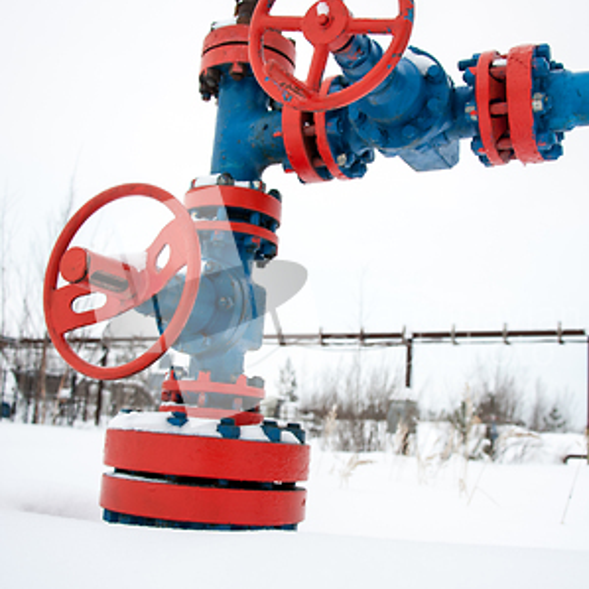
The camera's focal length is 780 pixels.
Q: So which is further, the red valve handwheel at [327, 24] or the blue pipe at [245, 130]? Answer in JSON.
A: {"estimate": "blue pipe"}
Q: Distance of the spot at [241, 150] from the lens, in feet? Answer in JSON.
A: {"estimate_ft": 6.7}
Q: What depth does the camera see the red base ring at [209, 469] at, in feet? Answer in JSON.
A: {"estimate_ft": 5.5}
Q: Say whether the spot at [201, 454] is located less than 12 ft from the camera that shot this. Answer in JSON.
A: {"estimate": true}
